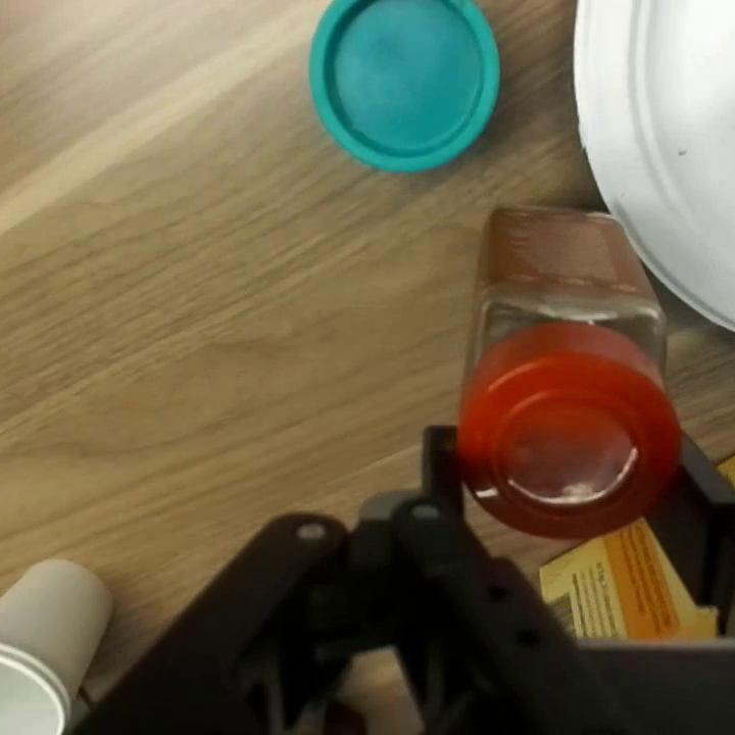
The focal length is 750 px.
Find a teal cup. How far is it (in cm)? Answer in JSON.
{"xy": [404, 82], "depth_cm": 20.4}
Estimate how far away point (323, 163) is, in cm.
26.5
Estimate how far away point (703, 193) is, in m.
0.251
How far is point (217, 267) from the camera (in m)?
0.285
